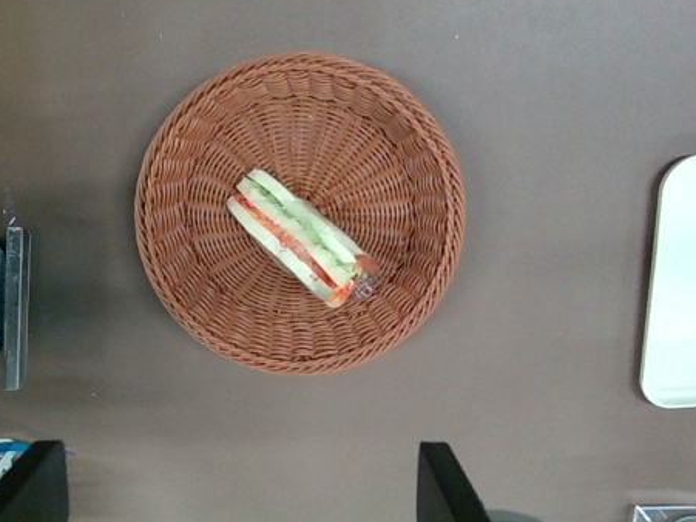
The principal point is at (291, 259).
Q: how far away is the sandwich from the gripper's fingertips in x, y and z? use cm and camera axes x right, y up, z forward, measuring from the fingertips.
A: (1.8, 7.1, 33.4)
